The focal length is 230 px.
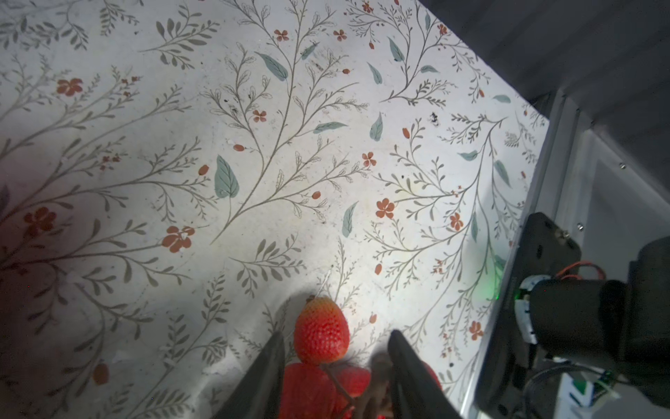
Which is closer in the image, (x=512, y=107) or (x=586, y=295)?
(x=586, y=295)

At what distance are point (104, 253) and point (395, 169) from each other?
0.227 meters

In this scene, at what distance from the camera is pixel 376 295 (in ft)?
0.631

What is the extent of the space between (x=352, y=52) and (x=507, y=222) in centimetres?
23.5

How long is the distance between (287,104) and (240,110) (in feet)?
0.132

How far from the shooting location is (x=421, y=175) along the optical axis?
0.768 ft

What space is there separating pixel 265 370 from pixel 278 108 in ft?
0.622

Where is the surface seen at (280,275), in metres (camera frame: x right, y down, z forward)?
(-0.041, 0.046, 0.175)

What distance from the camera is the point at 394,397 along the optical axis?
3.31 inches

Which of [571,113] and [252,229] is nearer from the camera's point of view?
[252,229]

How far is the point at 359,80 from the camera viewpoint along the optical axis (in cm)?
24.0

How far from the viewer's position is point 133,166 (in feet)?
0.540

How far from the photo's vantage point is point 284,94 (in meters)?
0.212

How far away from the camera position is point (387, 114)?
0.788 ft

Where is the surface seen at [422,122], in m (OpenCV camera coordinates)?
(0.093, -0.086, 0.251)

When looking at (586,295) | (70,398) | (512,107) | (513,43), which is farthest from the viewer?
(513,43)

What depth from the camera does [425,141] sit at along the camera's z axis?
0.246m
